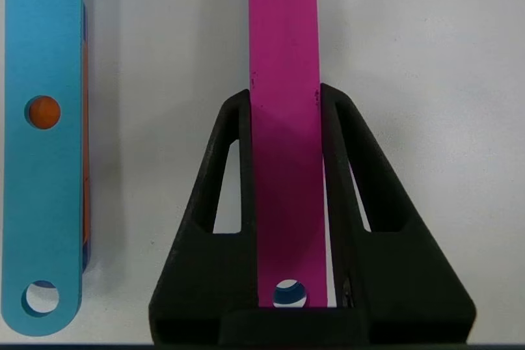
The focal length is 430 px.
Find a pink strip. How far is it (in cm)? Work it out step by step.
Pixel: (283, 12)
Edges: (249, 96), (320, 92)
Size in pixels = sqrt((320 - 249)^2 + (96 - 92)^2) = 71 px
Actual size ≈ 2.1 cm
Depth = focal length * actual size / size in pixels = 430 * 2.1 / 71 = 12.7 cm
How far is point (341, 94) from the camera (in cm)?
12.5
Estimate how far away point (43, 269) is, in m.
0.114
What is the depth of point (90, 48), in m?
0.130
